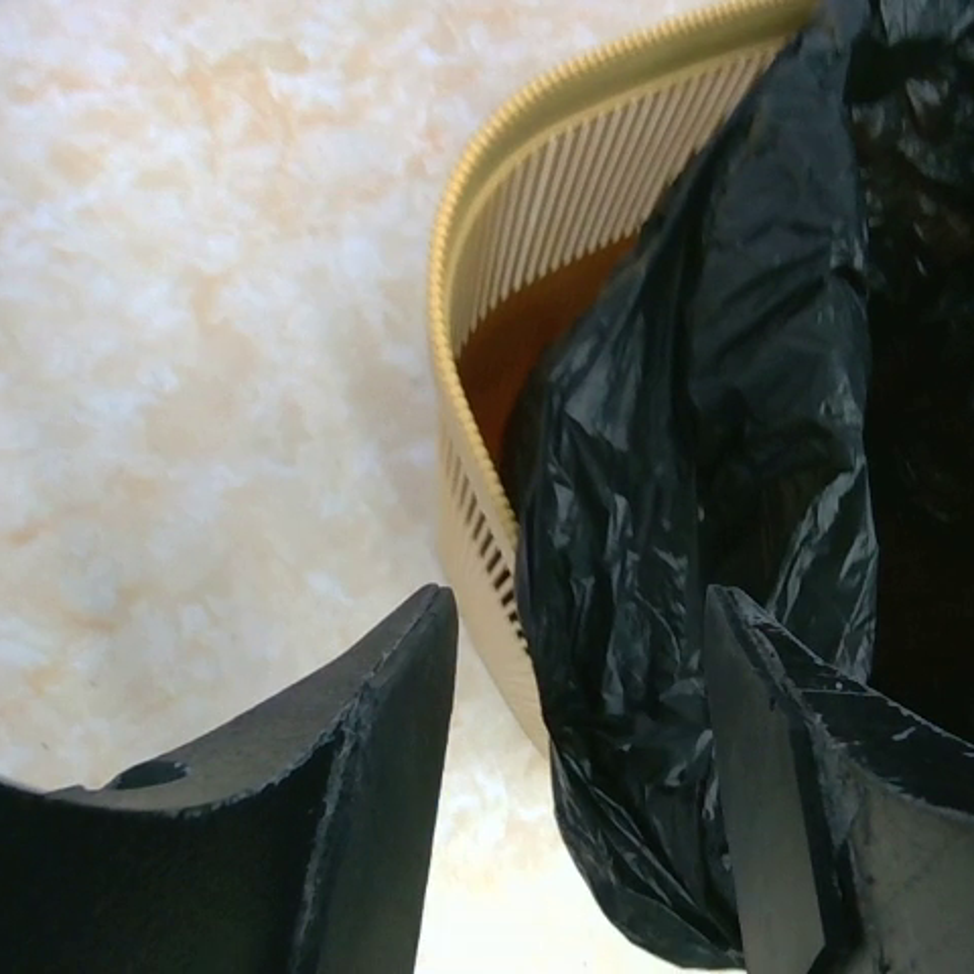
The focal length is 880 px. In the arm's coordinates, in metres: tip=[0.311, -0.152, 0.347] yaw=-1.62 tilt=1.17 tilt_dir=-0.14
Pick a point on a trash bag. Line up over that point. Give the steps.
Trash bag: at (954, 396)
Where the gripper would land: (544, 627)
Gap right in the image: about 0.185 m
Gap up in the image: about 0.112 m
Image right, in the arm's axes = (cos(yaw), sin(yaw)) = (cos(-1.62), sin(-1.62)) = (-0.049, -0.999)
Image up, in the arm's axes = (-sin(yaw), cos(yaw)) = (0.999, -0.049)
Move = gap right * image right + gap up * image up = 0.185 * (-0.049, -0.999) + 0.112 * (0.999, -0.049) = (0.103, -0.190) m
New position = tip + move = (0.311, -0.152) + (0.103, -0.190) = (0.414, -0.342) m
Distance to move = sqrt(0.103^2 + (-0.190)^2) = 0.216 m
Lined up before the move (within 0.02 m)? 0.216 >= 0.02, so no
